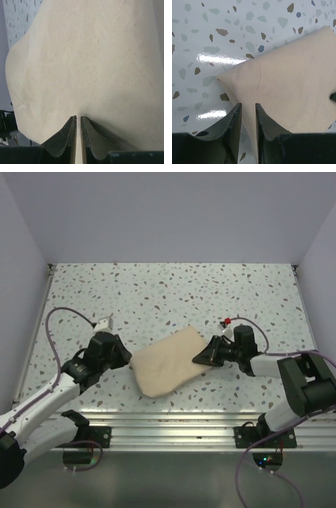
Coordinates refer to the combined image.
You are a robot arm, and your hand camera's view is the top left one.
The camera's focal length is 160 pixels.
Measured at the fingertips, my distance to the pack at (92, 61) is 54 millimeters.
